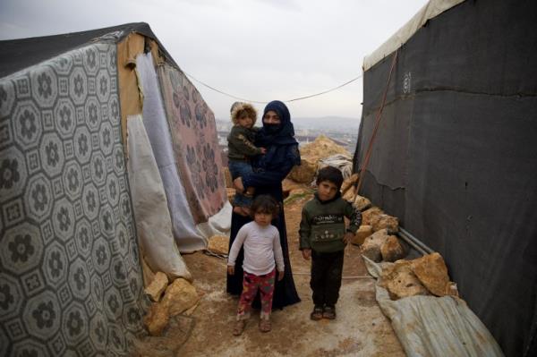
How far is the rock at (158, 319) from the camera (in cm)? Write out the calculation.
Edge pixels: (156, 302), (156, 335)
Real span ≈ 27.0 cm
Span in the image = 335 - 302 = 33 px
Focal length ≈ 340 px
Distance from the camera = focal length × real span / span in the image = 340 × 27.0 / 33 = 278.2 cm
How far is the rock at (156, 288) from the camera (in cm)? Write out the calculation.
Edge pixels: (165, 274), (149, 298)
Real span ≈ 26.1 cm
Span in the image = √((165 - 149)² + (298 - 274)²) = 29 px
Distance from the camera = focal length × real span / span in the image = 340 × 26.1 / 29 = 306.0 cm
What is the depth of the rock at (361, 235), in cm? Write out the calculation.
Edge pixels: (369, 225), (355, 245)
Real span ≈ 33.6 cm
Span in the image = √((369 - 355)² + (245 - 225)²) = 24 px
Distance from the camera = focal length × real span / span in the image = 340 × 33.6 / 24 = 476.0 cm
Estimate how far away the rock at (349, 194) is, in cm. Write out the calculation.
Edge pixels: (352, 185), (352, 201)
Real span ≈ 32.4 cm
Span in the image = 201 - 185 = 16 px
Distance from the camera = focal length × real span / span in the image = 340 × 32.4 / 16 = 688.5 cm
